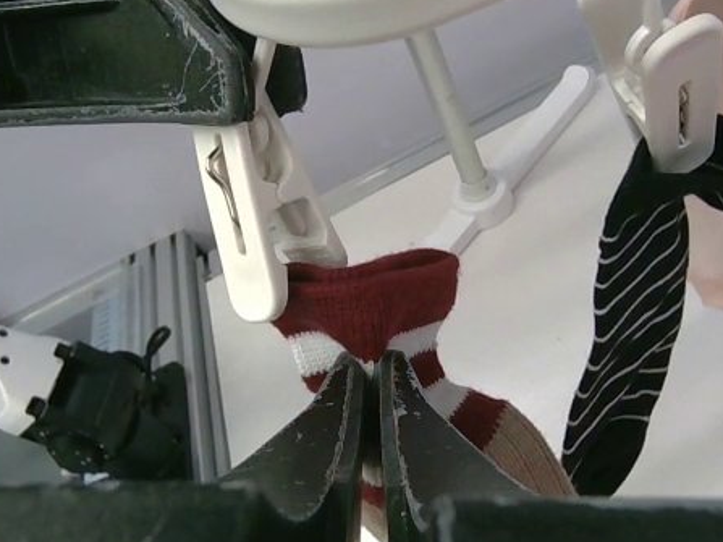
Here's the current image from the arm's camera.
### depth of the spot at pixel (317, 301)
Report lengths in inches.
5.3 inches

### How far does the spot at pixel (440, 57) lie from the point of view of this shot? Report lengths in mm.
504 millimetres

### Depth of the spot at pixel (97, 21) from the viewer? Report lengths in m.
0.129 metres

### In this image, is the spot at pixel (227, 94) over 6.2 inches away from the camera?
no

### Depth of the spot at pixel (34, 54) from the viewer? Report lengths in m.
0.140 metres

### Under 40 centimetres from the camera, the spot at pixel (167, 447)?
no

